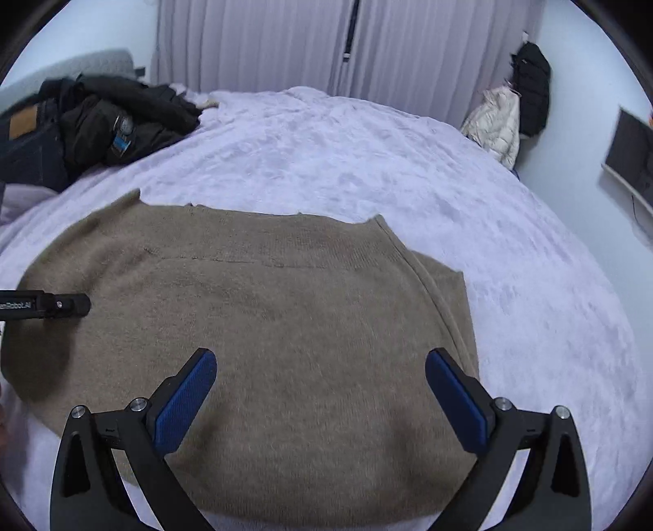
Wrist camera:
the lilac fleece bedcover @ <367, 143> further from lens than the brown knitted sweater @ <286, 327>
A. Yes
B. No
A
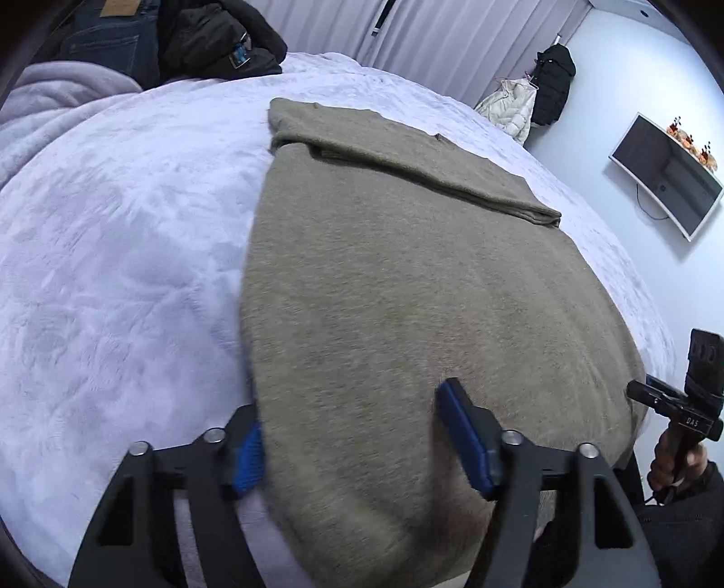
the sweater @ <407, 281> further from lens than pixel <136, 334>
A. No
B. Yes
B
